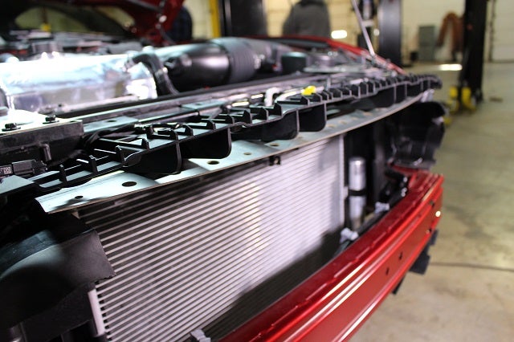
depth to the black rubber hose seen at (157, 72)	4.7 ft
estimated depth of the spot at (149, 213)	3.6 ft
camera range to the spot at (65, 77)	4.2 ft
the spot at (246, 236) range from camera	4.1 ft
